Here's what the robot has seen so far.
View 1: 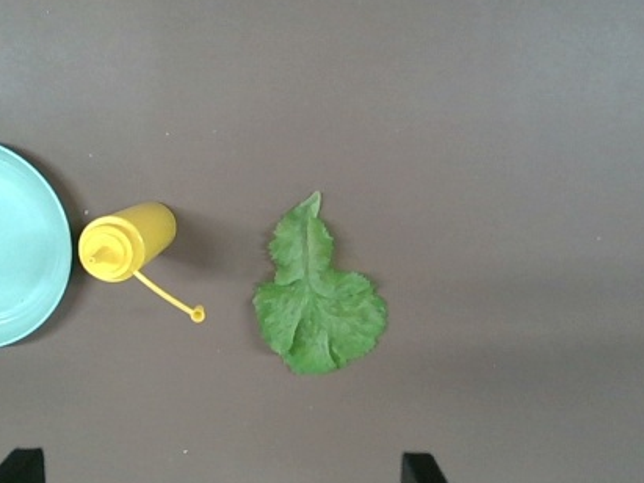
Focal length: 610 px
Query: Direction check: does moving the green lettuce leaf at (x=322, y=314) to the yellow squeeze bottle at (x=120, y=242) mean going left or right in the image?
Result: Left.
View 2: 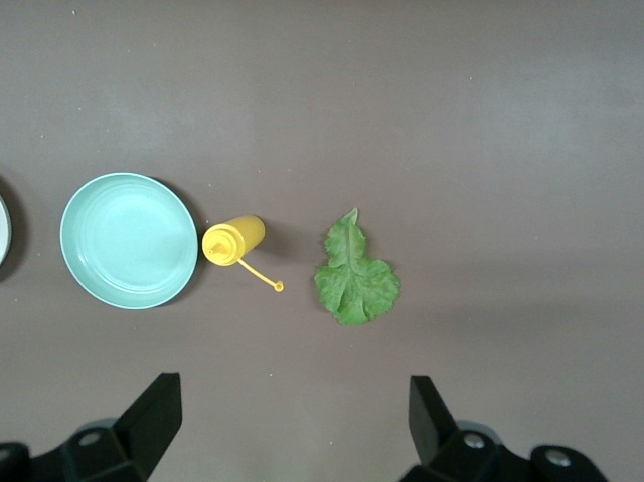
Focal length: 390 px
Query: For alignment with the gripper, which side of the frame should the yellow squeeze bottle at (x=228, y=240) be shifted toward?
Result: Right.
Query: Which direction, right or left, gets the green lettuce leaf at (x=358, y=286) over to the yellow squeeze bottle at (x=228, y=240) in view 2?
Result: Left.
